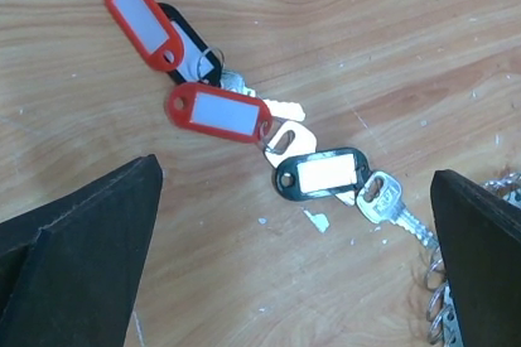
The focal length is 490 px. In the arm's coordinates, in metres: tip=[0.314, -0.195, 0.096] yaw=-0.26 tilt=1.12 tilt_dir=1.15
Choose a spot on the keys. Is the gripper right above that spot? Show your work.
Keys: at (215, 114)
Spot straight below the gripper: (234, 191)
Error right in the picture ≈ -0.012 m
Error up in the picture ≈ 0.035 m
Picture right, in the arm's axes = (cos(yaw), sin(yaw)) = (cos(-0.26), sin(-0.26)) = (0.966, -0.257)
Picture up, in the arm's axes = (-sin(yaw), cos(yaw)) = (0.257, 0.966)
Move = error right × picture right + error up × picture up = -0.012 × (0.966, -0.257) + 0.035 × (0.257, 0.966) = (-0.003, 0.037) m
Goal = tip + move = (0.314, -0.195) + (-0.003, 0.037) = (0.311, -0.158) m
Distance to move = √((-0.003)² + 0.037²) = 0.037 m
Lined up (within 0.02 m)? 0.037 ≥ 0.02, so no
